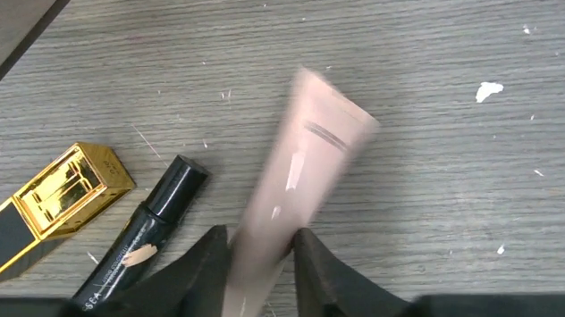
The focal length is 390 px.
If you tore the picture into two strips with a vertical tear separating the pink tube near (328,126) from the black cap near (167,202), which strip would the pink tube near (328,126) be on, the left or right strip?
Right
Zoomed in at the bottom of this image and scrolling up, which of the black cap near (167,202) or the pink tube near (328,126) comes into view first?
The black cap
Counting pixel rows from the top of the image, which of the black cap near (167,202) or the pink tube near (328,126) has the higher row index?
The black cap
